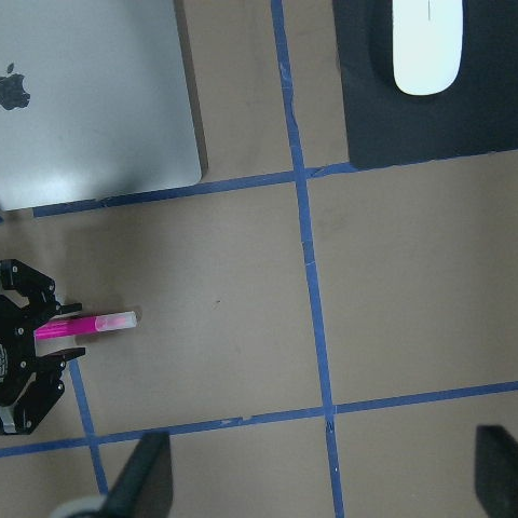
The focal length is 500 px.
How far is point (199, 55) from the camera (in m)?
0.43
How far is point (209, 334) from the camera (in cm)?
48.4
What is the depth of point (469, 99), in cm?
44.0
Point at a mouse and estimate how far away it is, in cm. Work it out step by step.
Position in the image: (427, 26)
Edge pixels: (392, 48), (461, 48)
Apparent size = 461 − 392 = 69 px
Real size ≈ 5.8 cm
Distance = focal length × real size / apparent size = 500 × 5.8 / 69 = 42.0 cm
